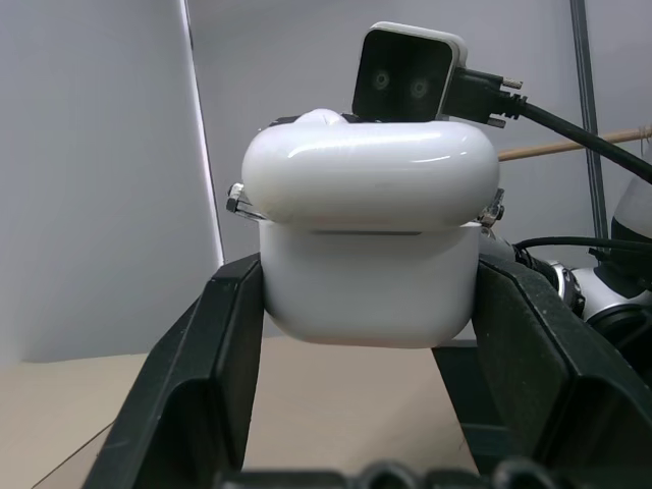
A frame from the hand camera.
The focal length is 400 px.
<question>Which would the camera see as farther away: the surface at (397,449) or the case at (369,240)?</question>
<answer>surface at (397,449)</answer>
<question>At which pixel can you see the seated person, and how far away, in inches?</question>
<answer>no seated person in this image</answer>
